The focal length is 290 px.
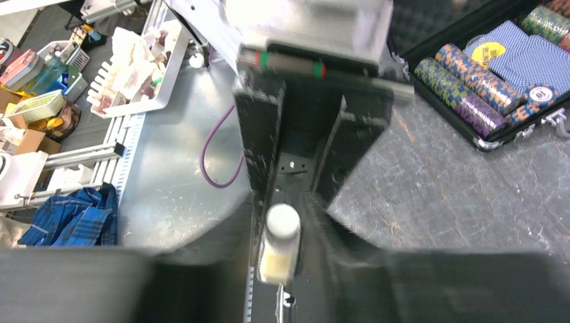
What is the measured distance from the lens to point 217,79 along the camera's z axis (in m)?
0.74

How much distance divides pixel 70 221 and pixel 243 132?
2.181 feet

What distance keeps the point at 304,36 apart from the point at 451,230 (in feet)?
1.36

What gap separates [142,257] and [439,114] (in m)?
0.56

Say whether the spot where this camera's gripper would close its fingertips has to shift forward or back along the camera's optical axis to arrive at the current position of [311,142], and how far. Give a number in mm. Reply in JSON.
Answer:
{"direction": "forward", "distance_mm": 24}

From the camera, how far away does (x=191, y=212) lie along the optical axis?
0.59m

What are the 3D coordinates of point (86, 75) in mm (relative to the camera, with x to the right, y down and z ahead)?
(-1744, -767, 2547)

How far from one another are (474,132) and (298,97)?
1.358 ft

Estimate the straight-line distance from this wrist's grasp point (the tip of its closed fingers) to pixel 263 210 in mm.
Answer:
20

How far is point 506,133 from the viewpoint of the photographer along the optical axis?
420 mm

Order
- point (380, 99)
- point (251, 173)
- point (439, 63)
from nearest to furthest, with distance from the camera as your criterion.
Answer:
point (380, 99), point (251, 173), point (439, 63)

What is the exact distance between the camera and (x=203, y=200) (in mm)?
593

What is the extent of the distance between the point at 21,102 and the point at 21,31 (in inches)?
78.96

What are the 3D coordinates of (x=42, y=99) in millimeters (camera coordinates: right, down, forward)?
(-1849, -483, 2203)

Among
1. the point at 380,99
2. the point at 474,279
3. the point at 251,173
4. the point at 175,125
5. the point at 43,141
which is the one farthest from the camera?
the point at 43,141

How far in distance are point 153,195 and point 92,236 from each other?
5.46 inches

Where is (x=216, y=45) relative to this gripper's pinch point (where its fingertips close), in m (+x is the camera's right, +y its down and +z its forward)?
(-0.098, -0.189, 0.276)

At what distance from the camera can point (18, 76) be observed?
7.479 ft

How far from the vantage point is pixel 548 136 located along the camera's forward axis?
433mm

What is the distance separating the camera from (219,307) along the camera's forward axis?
0.07 meters

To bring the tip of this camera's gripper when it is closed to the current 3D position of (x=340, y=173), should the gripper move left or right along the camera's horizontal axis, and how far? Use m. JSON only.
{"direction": "right", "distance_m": 0.030}

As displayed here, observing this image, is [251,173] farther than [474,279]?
Yes

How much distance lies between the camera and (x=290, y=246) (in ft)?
0.46

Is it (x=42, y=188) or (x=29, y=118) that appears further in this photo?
(x=29, y=118)

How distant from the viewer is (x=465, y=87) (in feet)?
1.52

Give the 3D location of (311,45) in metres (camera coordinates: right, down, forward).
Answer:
(0.012, -0.049, 0.122)

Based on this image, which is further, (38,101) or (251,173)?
(38,101)
